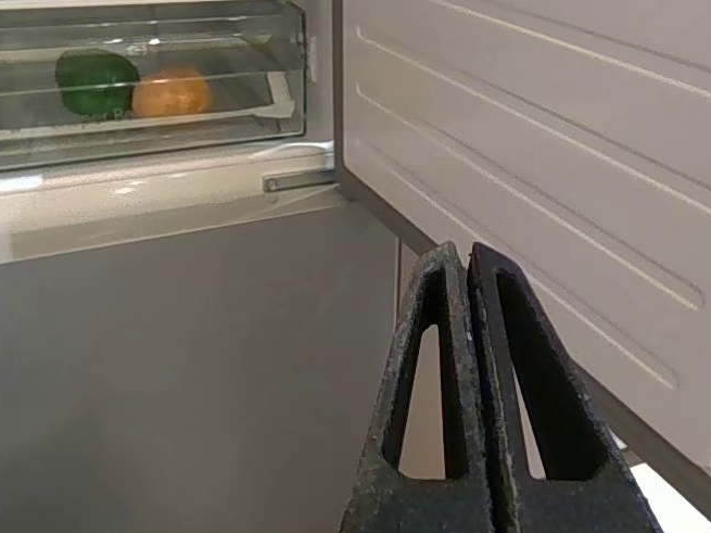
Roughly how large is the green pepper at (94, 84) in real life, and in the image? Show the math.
Physical size ≈ 6.9 cm
Endpoints: (88, 117), (102, 50)
Size in pixels = √((102 - 88)² + (117 - 50)²) = 68 px
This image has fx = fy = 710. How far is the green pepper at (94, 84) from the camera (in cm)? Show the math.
Distance from the camera = focal length · physical size / size in pixels = 710 · 6.9 / 68 = 72.0 cm
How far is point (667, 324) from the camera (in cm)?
38.7
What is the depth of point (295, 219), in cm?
75.4
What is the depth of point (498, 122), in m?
0.48
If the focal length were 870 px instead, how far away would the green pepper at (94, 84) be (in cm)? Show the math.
Distance from the camera = focal length · physical size / size in pixels = 870 · 6.9 / 68 = 88.3 cm
